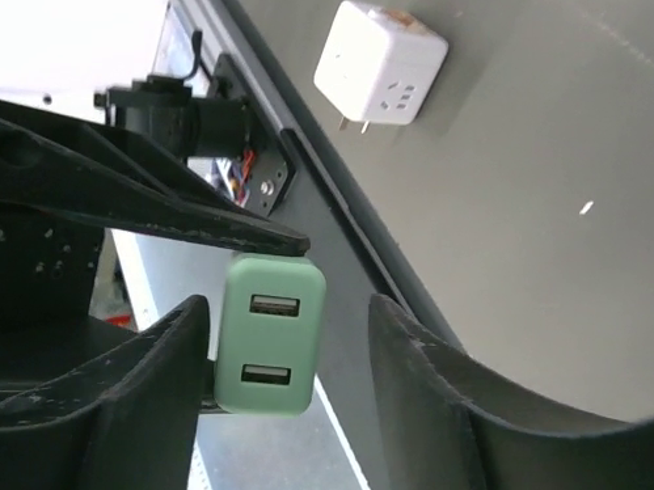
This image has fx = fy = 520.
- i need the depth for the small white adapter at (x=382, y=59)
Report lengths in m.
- 0.297 m
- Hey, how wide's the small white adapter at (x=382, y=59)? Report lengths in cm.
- 7.3 cm
